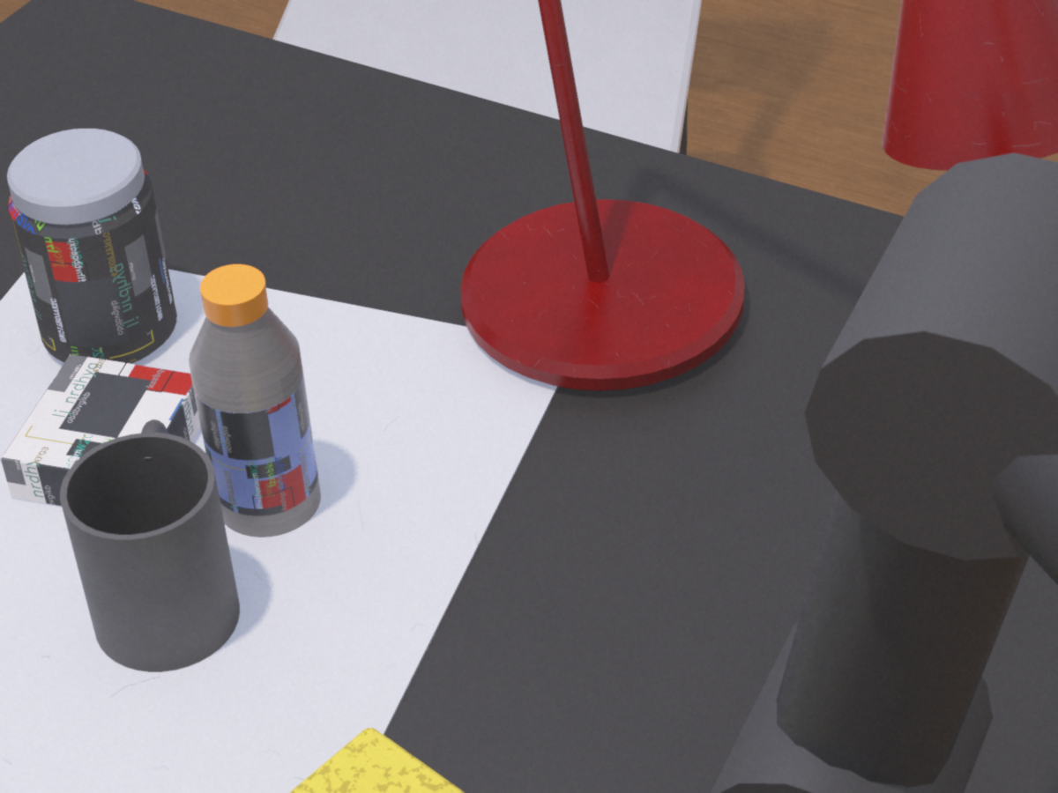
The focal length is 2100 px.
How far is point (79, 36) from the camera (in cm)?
140.2
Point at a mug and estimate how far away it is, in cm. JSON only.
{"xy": [160, 573], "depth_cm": 93.4}
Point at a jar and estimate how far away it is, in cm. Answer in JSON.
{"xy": [92, 246], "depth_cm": 107.9}
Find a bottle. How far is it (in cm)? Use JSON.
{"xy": [253, 407], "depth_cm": 98.3}
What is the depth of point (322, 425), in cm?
110.0
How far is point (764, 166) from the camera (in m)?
2.77
